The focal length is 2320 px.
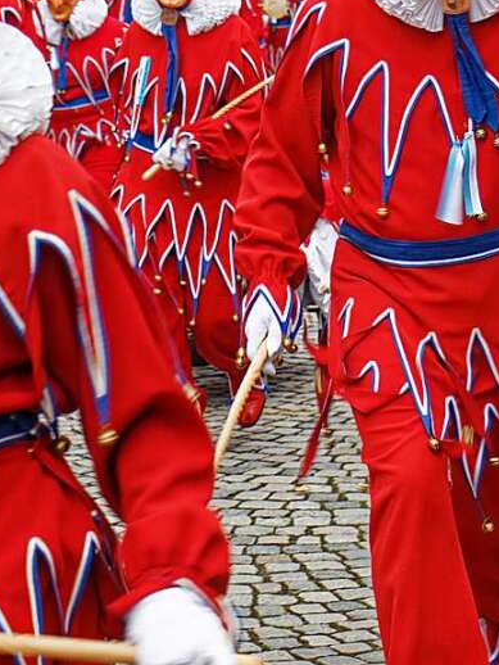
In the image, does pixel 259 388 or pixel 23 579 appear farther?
pixel 259 388

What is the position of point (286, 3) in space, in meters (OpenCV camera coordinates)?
(0.28, -2.44, 17.16)

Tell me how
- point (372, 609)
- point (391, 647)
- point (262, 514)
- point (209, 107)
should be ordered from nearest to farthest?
point (391, 647)
point (372, 609)
point (262, 514)
point (209, 107)

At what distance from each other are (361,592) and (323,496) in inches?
49.1

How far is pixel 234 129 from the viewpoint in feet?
28.9

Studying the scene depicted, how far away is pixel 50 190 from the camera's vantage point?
3.10 meters

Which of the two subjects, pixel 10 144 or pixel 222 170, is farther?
pixel 222 170

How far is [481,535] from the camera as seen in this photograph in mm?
4990

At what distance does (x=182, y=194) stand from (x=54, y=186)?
588cm

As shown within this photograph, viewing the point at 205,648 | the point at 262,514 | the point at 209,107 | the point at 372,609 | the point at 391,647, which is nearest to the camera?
the point at 205,648

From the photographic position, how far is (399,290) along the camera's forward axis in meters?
4.74

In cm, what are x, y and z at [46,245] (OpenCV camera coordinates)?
(-27, -12, 308)

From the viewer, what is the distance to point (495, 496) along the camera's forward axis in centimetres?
500

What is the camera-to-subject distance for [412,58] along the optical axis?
187 inches

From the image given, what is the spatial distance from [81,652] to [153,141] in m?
6.21

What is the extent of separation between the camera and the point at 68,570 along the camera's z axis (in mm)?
3157

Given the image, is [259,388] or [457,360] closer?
[457,360]

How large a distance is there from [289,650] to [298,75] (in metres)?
1.63

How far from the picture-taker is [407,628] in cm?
450

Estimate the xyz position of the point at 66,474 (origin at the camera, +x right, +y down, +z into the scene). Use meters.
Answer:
(-0.25, 0.20, 3.22)

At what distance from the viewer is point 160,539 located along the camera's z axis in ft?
9.95

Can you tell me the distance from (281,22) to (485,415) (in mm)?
12329

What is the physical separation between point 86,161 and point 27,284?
27.7 feet
